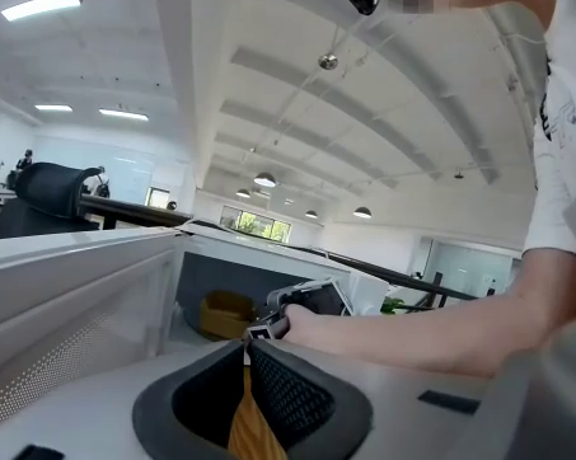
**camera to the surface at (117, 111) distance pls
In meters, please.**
2.816 meters or so.

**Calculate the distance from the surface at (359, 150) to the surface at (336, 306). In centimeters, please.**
Best guess: 540.5 centimeters.

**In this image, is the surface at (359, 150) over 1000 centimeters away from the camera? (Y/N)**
N

